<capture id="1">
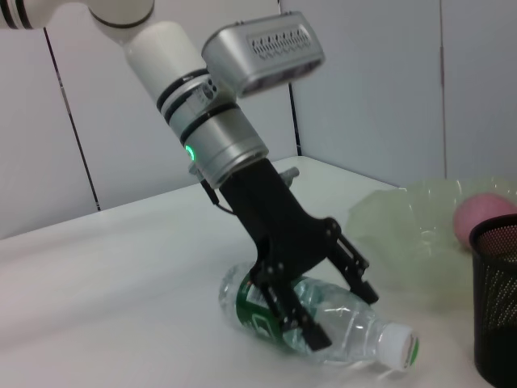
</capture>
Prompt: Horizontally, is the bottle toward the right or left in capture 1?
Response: Right.

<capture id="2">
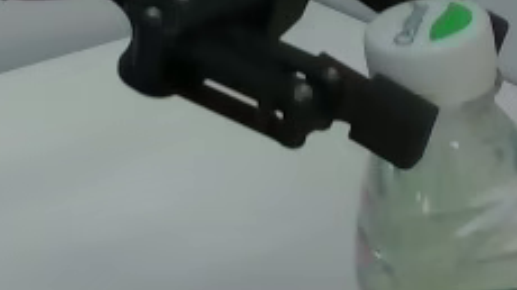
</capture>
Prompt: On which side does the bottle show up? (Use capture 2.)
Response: Right.

